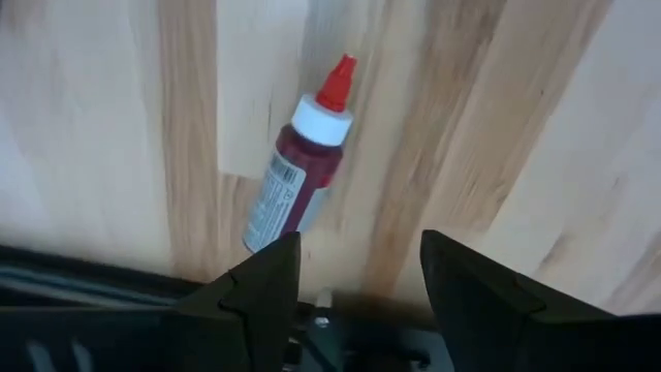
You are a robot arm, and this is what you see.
In this picture, how far from the camera is pixel column 215, row 83, in centimetres? A rough figure will do. Just the number.
18
So how far away from us is pixel column 508, row 70 in this picture, in centimetres? A rough figure will do. Just the number.
17
Along the viewing direction, how far away is pixel column 147, row 215, in centimetres? A rough figure will do. Just the number.
23
Range to the red bottle seen at column 294, row 177, in centimetres? A rough figure will do. Just the number.
16
does pixel column 79, row 148 exceed 30 cm in distance from the camera
No
How far does the camera sit from pixel column 441, row 207, in centimetres? A rough figure will do. Just the number.
21
